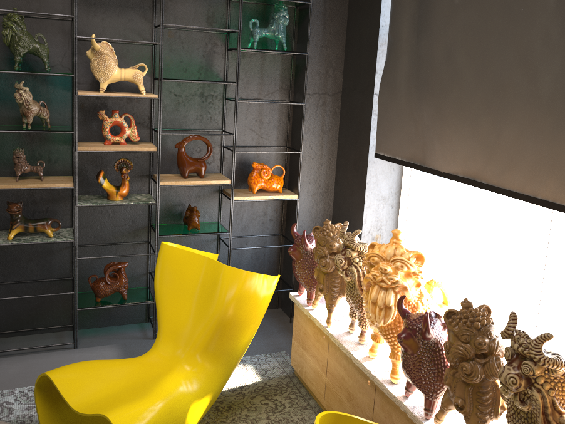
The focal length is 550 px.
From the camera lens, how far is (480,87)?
8.72 feet

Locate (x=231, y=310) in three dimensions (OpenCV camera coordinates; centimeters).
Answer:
(-24, 46, 263)

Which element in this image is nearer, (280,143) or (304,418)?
(304,418)

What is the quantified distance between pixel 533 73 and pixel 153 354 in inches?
86.4

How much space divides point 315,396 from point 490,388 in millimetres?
1444

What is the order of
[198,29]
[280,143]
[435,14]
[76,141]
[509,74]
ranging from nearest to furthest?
1. [509,74]
2. [435,14]
3. [76,141]
4. [198,29]
5. [280,143]

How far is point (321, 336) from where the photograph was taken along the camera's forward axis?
119 inches

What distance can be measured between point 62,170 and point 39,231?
0.42m

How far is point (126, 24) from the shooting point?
3455 mm

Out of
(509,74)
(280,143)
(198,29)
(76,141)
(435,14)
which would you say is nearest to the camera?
(509,74)

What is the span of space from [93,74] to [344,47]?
1726mm

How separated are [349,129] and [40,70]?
2.06m

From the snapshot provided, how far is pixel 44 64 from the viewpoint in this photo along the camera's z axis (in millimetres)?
3148

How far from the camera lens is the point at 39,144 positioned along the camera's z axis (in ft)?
11.3

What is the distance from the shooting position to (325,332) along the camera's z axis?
2893 mm

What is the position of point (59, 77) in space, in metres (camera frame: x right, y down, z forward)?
(-1.40, -0.84, 3.39)

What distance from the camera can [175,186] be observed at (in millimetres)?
3567

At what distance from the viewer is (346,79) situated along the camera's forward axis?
3.88 m

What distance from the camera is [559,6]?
2.24 meters

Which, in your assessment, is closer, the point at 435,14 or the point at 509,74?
the point at 509,74

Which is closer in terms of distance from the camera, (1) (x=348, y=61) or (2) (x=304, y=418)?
(2) (x=304, y=418)

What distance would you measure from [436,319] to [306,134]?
80.7 inches

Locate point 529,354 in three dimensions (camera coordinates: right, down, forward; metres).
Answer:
(0.72, 0.41, 1.67)
